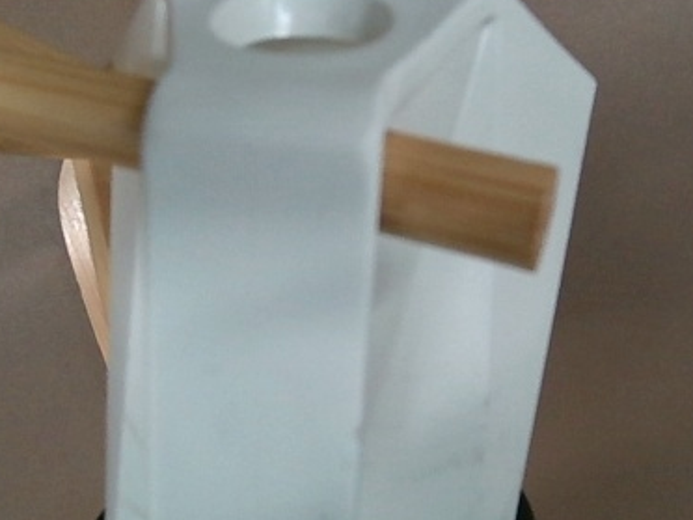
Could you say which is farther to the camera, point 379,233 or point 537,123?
point 537,123

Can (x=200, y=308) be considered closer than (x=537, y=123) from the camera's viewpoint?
Yes

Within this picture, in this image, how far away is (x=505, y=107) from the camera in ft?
0.318

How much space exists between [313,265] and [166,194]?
16 mm

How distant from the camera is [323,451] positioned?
8.2 centimetres

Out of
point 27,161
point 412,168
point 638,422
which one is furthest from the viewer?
point 638,422

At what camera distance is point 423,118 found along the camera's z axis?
0.265 ft

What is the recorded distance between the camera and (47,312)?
0.343m

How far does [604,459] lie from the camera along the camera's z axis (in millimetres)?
361

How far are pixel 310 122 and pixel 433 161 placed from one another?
0.013m

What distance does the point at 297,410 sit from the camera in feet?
0.266

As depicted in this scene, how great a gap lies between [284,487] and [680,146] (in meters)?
0.324

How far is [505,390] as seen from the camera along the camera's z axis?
11.0 centimetres

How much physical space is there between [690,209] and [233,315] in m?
0.329

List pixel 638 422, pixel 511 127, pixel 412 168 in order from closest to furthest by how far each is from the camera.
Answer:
pixel 412 168 < pixel 511 127 < pixel 638 422

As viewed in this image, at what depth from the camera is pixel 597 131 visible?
1.129ft

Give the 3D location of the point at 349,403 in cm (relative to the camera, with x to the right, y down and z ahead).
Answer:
(0.0, 1.6, 8.0)

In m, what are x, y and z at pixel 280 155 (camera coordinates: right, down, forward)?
(-0.006, -0.010, 0.071)

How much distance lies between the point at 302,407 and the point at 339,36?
0.156 ft

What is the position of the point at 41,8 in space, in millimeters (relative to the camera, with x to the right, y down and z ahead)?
(-138, -114, 328)

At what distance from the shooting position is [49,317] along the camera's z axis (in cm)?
34.3

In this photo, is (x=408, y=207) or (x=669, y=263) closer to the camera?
(x=408, y=207)
